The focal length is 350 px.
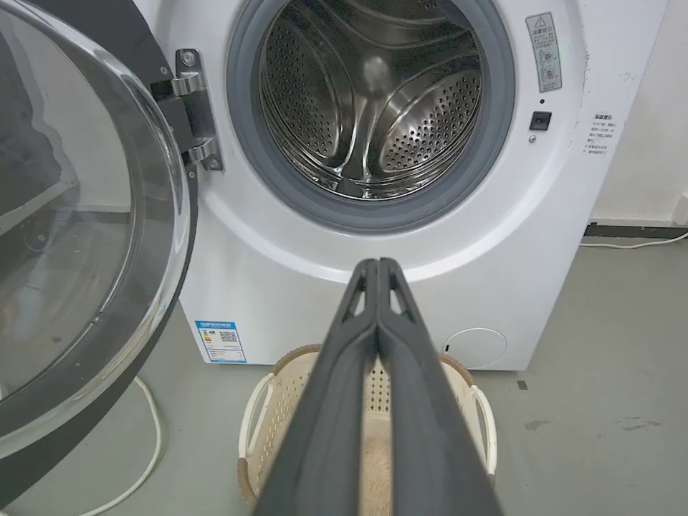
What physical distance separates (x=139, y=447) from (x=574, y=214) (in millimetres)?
749

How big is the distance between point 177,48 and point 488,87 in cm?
35.2

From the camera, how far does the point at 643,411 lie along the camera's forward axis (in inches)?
22.34

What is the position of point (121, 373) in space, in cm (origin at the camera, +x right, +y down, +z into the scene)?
(-17.9, 9.4, 30.1)

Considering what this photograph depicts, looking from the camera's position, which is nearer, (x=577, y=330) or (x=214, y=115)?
(x=214, y=115)

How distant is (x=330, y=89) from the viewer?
2.370 feet

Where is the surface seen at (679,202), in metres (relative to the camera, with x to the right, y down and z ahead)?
(1.018, -0.169, 0.923)

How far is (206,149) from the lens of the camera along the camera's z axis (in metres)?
0.442

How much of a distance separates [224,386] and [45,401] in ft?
1.412

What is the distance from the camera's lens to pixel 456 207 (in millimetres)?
469

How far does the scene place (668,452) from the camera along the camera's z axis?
508 millimetres

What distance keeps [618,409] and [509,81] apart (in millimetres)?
608

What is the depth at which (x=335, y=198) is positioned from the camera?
20.20 inches

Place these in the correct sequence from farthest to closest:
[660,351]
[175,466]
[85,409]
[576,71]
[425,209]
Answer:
1. [660,351]
2. [175,466]
3. [425,209]
4. [576,71]
5. [85,409]

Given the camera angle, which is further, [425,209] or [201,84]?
[425,209]

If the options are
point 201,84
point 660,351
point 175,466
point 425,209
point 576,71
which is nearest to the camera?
point 576,71

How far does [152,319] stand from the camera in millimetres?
316

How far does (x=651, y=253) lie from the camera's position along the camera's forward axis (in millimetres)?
936

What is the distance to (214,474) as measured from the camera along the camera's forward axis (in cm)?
55.5

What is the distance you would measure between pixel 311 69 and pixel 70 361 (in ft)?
2.031

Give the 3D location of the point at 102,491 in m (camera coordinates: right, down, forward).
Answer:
(-0.357, 0.346, 0.546)

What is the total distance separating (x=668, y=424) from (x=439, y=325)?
456 millimetres

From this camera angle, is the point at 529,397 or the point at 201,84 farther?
the point at 529,397
